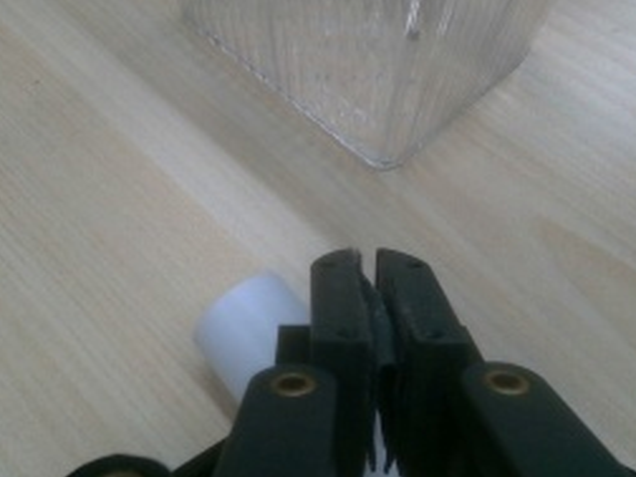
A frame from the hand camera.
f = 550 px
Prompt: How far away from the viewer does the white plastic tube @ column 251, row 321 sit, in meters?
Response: ~0.120 meters

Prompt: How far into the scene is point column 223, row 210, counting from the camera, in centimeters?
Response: ~15.8 centimeters

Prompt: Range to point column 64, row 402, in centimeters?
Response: ~13.2 centimeters

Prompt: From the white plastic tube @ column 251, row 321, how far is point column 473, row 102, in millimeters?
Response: ~108 millimeters

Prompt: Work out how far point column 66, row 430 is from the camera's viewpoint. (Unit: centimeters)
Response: ~12.8 centimeters

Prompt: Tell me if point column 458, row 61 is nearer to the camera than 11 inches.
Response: yes

